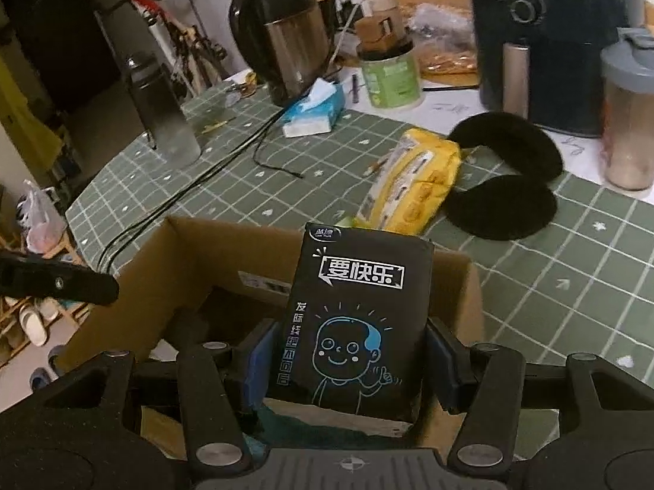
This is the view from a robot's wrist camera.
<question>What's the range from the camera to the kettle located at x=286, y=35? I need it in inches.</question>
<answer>Estimated at 30.9 inches.</answer>
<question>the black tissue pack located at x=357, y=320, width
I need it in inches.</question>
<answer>Looks like 1.7 inches.</answer>
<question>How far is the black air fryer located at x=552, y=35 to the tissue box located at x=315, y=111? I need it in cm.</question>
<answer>About 41.0 centimetres apart.</answer>
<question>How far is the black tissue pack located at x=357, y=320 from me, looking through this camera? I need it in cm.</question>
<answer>Its depth is about 12.9 centimetres.</answer>
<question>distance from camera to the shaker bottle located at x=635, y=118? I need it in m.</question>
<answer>The shaker bottle located at x=635, y=118 sits about 0.395 metres away.</answer>
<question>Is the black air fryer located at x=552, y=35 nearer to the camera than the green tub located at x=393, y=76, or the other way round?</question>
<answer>It's the black air fryer.</answer>
